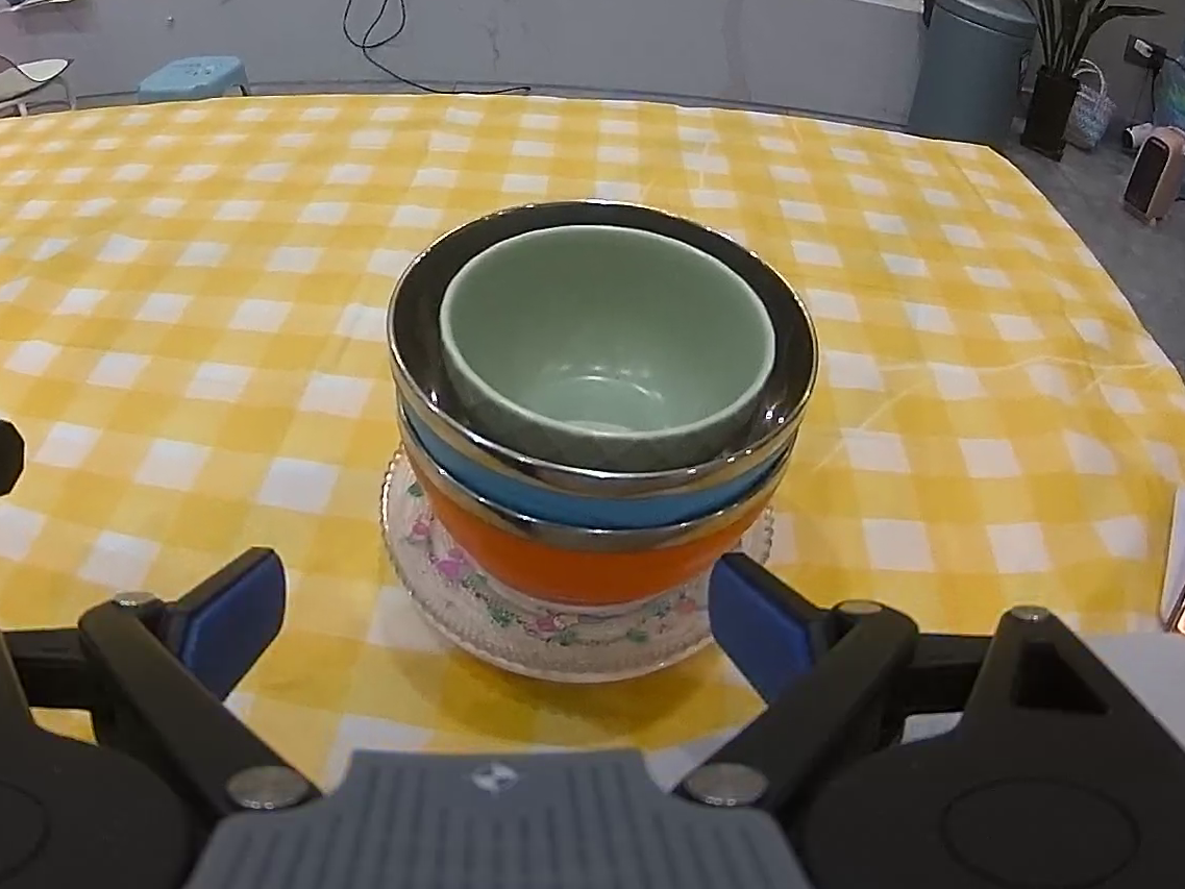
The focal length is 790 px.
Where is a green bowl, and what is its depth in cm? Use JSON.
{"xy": [590, 344], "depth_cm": 24.9}
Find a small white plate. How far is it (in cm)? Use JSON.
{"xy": [520, 636], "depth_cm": 24.8}
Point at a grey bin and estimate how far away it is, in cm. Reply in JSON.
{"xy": [978, 38], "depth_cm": 126.0}
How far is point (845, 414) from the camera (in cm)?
34.9
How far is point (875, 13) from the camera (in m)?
1.460
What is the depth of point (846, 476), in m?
0.320
